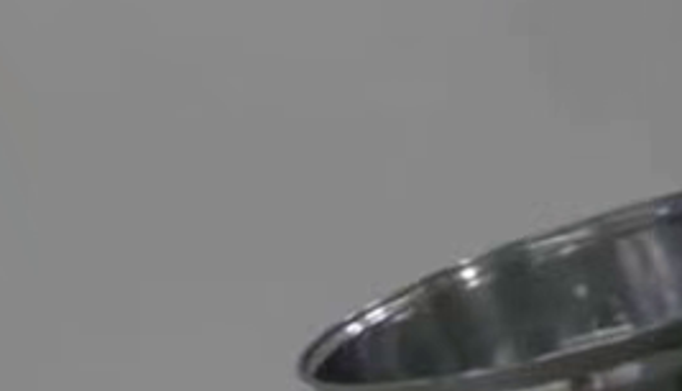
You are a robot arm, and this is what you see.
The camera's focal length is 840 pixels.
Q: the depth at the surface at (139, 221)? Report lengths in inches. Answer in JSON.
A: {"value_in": 27.6}
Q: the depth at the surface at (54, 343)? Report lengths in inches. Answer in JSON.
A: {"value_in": 26.5}
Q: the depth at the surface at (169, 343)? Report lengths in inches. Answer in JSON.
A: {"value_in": 28.1}
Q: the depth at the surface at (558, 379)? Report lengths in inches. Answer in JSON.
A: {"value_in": 12.6}
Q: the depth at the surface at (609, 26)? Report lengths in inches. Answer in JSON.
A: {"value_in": 35.9}
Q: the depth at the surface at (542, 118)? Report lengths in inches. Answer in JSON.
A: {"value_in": 34.4}
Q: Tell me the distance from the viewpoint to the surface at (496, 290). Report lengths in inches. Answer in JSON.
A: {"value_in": 22.4}
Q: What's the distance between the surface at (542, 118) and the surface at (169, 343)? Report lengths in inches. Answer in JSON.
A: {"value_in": 16.9}
